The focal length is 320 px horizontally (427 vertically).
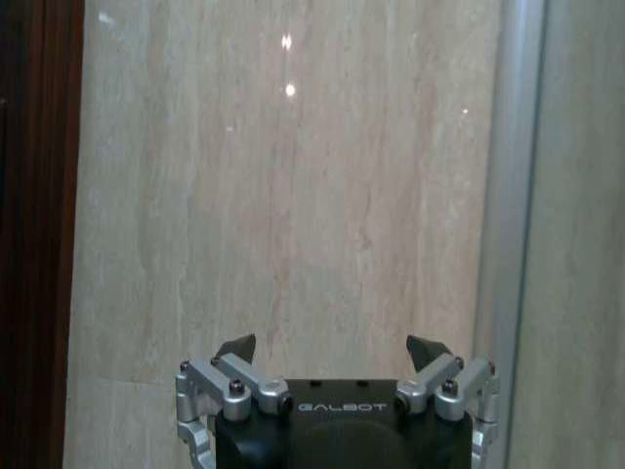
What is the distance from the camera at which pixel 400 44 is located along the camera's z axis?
405mm

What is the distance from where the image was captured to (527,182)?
0.37 meters

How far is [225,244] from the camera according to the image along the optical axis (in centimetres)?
40.4

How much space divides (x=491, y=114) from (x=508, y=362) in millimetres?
228

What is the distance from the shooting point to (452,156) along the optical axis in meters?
0.41

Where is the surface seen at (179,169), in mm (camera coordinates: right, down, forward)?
(-174, -65, 402)

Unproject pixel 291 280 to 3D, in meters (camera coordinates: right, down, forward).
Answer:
(-0.032, 0.040, 0.404)

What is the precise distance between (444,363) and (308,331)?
10.72 inches

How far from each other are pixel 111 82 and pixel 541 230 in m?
0.54

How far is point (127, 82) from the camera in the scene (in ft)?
1.31

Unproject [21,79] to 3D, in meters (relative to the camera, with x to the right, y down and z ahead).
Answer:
(-0.343, -0.138, 0.371)

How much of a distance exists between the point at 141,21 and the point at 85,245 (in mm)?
223

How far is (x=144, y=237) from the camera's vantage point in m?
0.40

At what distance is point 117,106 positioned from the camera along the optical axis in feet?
1.31

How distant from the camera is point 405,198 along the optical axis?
1.332 feet

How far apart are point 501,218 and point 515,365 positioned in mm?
128

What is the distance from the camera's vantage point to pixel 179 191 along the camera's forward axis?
403mm

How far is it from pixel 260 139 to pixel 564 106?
368mm
